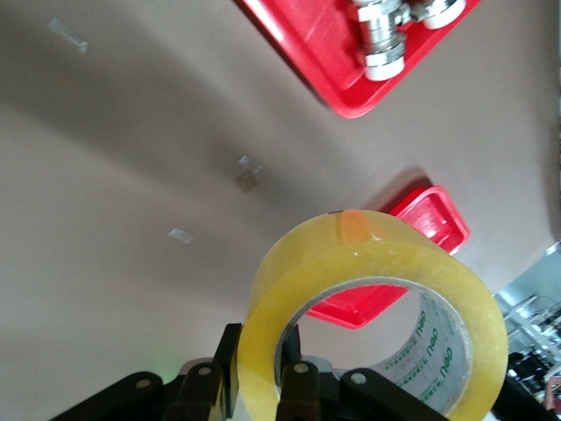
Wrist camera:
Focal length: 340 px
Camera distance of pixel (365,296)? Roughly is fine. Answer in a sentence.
The estimated depth of pixel (365,296) from the camera is 749 millimeters.
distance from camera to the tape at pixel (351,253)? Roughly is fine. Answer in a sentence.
The photo places the tape at pixel (351,253) at a depth of 124 millimeters.
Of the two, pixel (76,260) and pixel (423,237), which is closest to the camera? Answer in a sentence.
From the camera's viewpoint, the closer of pixel (76,260) and pixel (423,237) is pixel (423,237).
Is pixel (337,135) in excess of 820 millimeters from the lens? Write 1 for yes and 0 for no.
0
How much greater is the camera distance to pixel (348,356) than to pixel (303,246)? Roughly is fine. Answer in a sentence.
Pixel (348,356) is farther from the camera than pixel (303,246) by 804 millimeters.
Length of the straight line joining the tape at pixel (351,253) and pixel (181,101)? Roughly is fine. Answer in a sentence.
The actual distance between the tape at pixel (351,253) and pixel (181,101) is close to 277 millimeters.
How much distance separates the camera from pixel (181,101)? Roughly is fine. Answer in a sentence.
The depth of pixel (181,101) is 336 millimeters.
